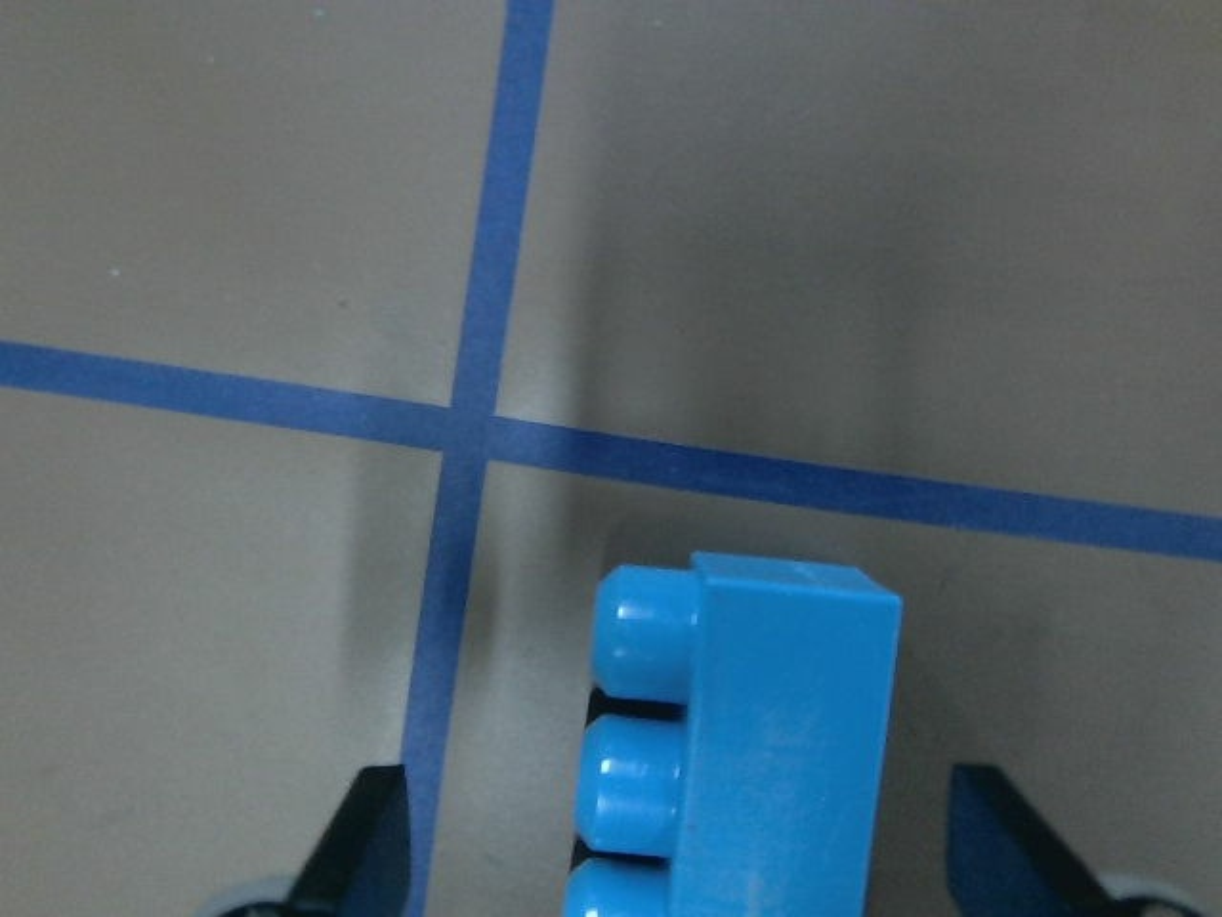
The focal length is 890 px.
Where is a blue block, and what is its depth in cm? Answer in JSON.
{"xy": [753, 793], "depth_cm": 17.1}
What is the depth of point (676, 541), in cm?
19.9
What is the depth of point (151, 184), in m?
0.193
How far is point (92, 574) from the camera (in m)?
0.198
